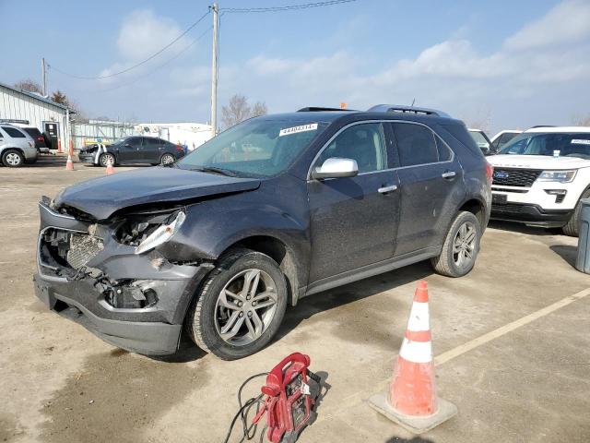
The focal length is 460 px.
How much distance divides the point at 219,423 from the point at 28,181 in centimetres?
1386

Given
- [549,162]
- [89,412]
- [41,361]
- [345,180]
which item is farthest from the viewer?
[549,162]

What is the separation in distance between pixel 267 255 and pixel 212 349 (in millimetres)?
799

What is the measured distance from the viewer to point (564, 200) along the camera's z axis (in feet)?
24.2

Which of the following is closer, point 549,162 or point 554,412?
point 554,412

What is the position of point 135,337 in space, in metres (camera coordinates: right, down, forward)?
(-0.98, 0.71, 2.86)

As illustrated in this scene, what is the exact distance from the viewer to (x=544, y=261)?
6.36 m

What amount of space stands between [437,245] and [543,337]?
143cm

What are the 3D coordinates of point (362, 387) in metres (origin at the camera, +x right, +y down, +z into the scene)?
(0.44, 1.07, 3.00)

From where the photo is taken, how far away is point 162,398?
9.34ft

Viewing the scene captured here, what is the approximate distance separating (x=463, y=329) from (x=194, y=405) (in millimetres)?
2389

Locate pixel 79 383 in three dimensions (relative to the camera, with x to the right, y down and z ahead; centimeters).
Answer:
(-139, 104, 298)

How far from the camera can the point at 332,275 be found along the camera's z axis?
3869 millimetres

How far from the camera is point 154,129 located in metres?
38.8

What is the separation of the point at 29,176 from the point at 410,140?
1461 centimetres

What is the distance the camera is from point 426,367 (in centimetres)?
268

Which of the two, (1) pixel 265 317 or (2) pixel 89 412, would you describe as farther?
(1) pixel 265 317

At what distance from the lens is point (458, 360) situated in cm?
339

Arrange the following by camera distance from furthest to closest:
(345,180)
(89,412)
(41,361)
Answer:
(345,180)
(41,361)
(89,412)

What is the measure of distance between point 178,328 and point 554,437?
7.39 ft

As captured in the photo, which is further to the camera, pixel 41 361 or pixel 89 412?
pixel 41 361

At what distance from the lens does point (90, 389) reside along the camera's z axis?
291 centimetres

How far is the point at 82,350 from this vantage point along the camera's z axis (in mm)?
3396
